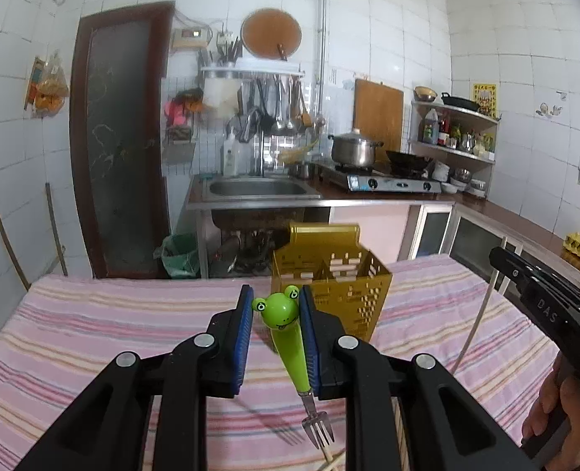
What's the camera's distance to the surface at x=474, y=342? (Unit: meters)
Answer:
About 0.339 m
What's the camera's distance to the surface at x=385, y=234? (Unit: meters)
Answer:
About 1.376 m
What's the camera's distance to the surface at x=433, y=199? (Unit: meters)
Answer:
About 1.352 m
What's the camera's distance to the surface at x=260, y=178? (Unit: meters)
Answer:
About 1.405 m
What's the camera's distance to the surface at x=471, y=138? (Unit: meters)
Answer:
About 1.463 m
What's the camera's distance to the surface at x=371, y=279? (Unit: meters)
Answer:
About 0.314 m
